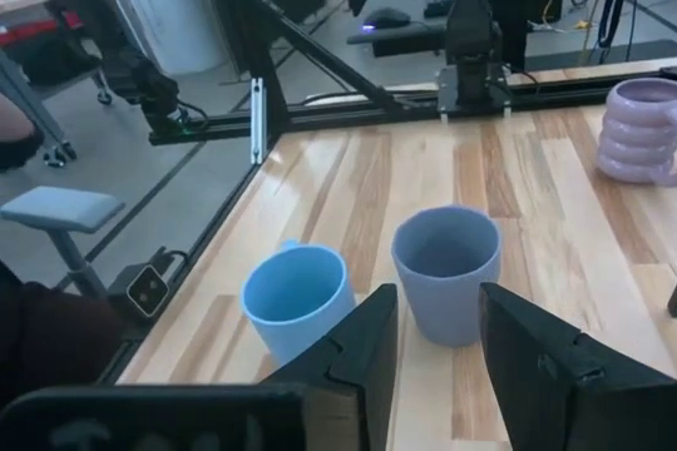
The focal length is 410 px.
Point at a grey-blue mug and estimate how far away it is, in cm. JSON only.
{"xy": [445, 243], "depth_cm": 37.4}
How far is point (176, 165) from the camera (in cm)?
268.8
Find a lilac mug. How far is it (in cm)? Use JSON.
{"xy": [638, 123], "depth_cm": 45.3}
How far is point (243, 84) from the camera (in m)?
3.784
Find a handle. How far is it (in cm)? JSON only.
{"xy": [666, 179], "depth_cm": 46.2}
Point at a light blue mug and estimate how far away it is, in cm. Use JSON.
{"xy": [299, 300], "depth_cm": 38.6}
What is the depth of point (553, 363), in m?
0.065
